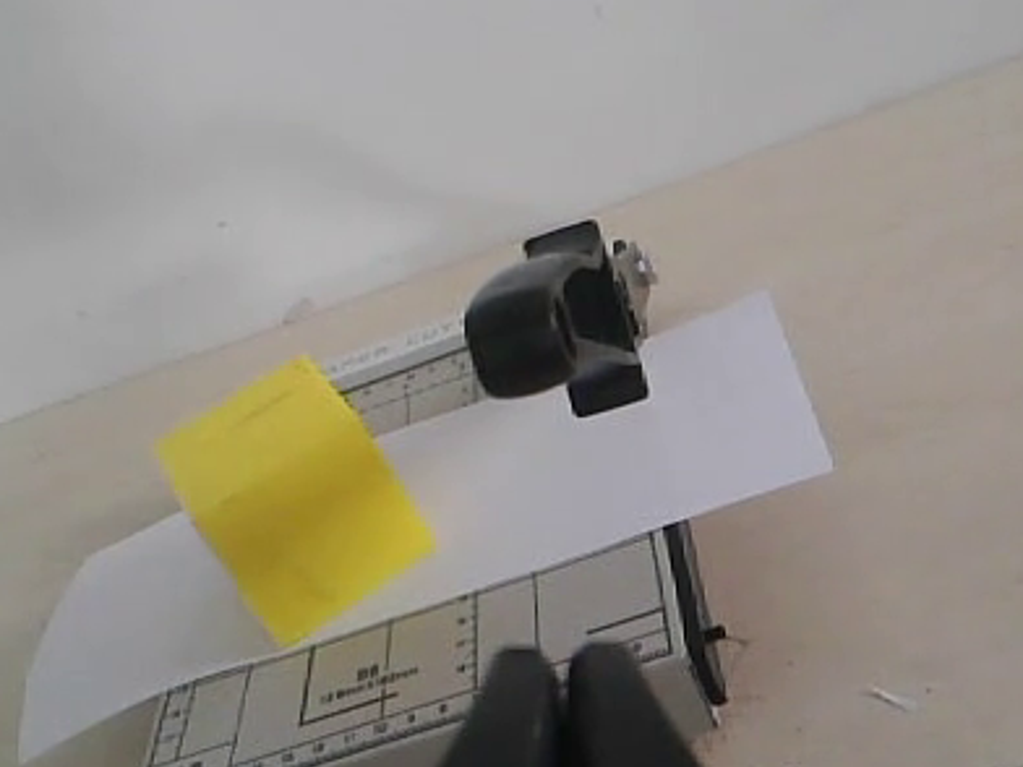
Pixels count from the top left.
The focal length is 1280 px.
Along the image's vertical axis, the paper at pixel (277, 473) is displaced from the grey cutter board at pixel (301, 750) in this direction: up.
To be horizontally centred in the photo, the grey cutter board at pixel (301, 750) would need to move right.
